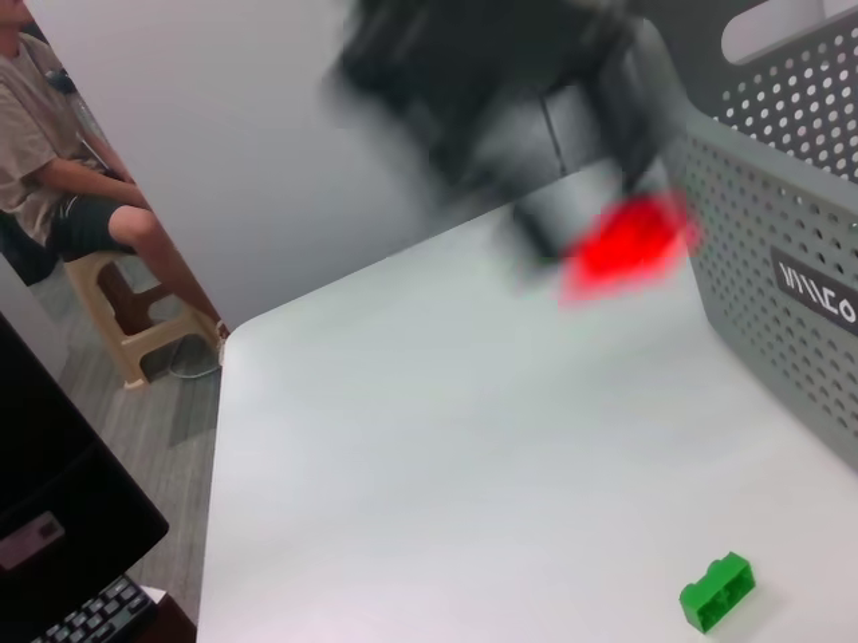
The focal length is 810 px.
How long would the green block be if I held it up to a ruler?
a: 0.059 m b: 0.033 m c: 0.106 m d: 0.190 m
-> b: 0.033 m
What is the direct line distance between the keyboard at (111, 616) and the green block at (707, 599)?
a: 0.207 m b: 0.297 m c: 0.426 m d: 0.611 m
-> d: 0.611 m
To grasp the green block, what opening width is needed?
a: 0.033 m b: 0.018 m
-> b: 0.018 m
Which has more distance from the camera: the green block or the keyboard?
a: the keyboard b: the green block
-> a: the keyboard
